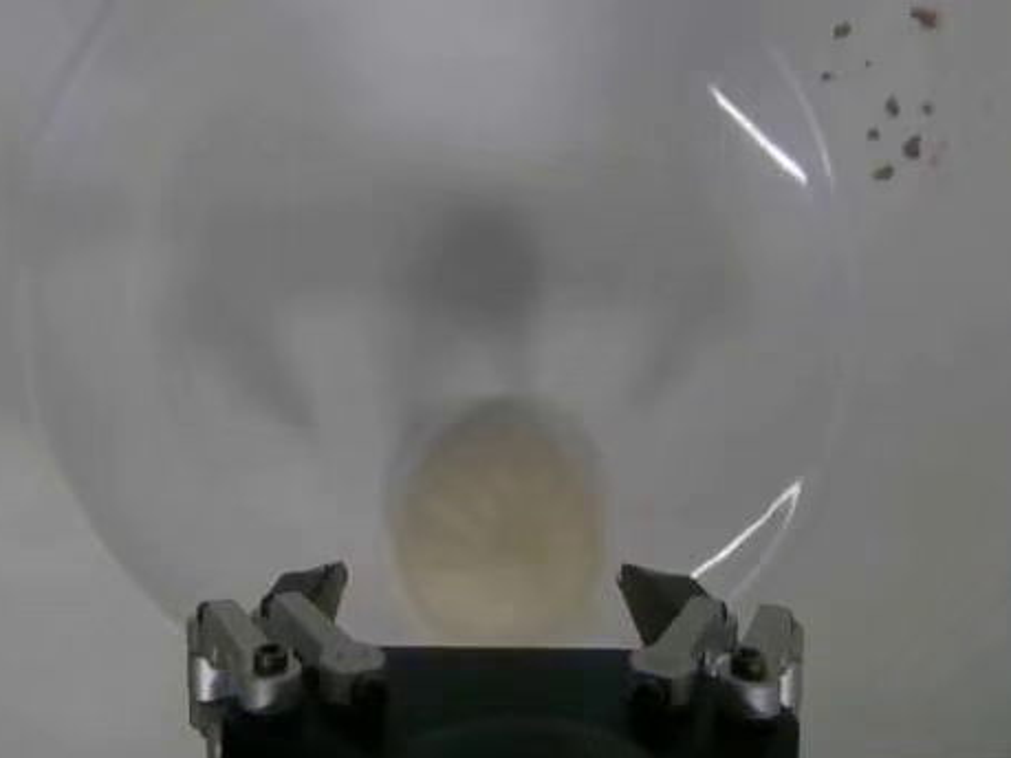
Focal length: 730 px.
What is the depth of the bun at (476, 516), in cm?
30.4
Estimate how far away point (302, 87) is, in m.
0.272
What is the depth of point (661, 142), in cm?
29.2
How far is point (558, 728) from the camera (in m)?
0.140
